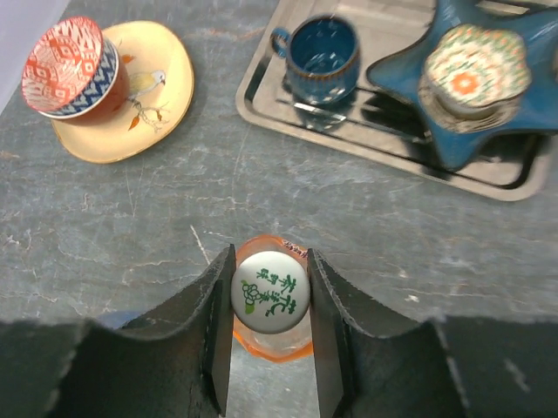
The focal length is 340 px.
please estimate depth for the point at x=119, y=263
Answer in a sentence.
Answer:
The point at x=119, y=263 sits 0.401 m from the camera.
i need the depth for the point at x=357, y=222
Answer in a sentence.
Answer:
The point at x=357, y=222 has a depth from the camera of 0.369 m.
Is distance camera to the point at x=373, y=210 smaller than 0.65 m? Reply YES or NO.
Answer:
YES
